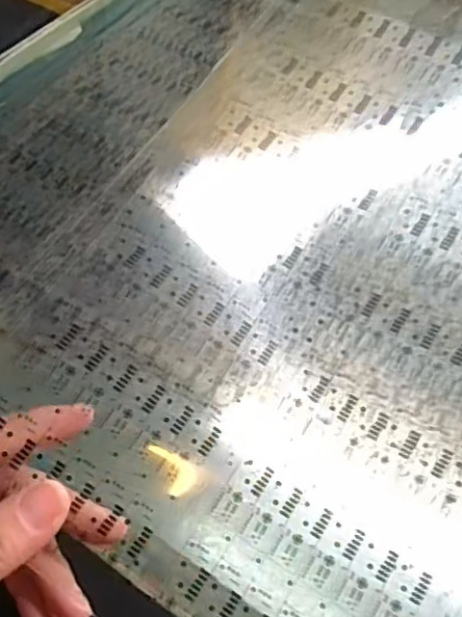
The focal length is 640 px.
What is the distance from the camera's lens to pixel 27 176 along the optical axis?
41.1cm

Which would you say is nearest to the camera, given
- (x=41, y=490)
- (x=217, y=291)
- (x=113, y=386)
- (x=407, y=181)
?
(x=41, y=490)

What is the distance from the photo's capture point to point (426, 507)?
237 millimetres

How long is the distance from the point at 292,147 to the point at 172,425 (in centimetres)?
14.0

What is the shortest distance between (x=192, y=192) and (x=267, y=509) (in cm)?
13.1

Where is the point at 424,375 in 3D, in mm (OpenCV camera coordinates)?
(74, 27, 257)

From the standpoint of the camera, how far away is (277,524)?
22.9 centimetres

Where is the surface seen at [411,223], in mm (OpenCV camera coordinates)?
(75, -36, 284)

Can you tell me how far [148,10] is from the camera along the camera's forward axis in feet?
1.806

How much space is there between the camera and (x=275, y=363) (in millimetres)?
251

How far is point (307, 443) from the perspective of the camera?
0.794ft

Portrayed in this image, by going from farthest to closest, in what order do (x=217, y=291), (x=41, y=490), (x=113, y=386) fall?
(x=217, y=291) → (x=113, y=386) → (x=41, y=490)

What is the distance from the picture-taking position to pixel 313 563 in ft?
0.739

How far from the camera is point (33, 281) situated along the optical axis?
360 millimetres

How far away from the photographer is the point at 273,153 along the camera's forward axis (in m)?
0.290

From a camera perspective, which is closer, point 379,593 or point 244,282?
point 379,593

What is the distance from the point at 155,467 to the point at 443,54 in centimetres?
23.3

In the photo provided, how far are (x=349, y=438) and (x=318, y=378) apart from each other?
0.025 m

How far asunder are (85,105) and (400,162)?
0.851 feet

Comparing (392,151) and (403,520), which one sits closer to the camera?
(403,520)

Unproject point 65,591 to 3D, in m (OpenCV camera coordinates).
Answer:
(-0.058, 0.099, 0.213)

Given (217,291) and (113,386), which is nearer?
(113,386)
